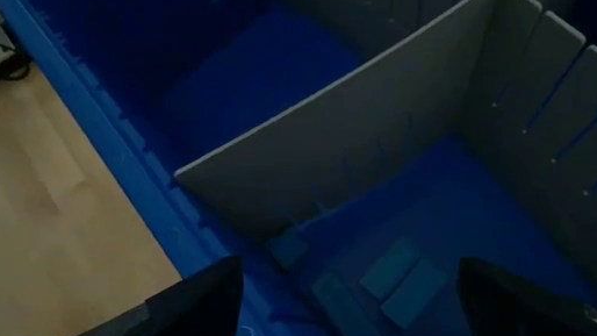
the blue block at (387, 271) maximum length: 5.9 cm
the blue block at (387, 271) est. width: 2.9 cm
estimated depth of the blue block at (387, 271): 35.7 cm
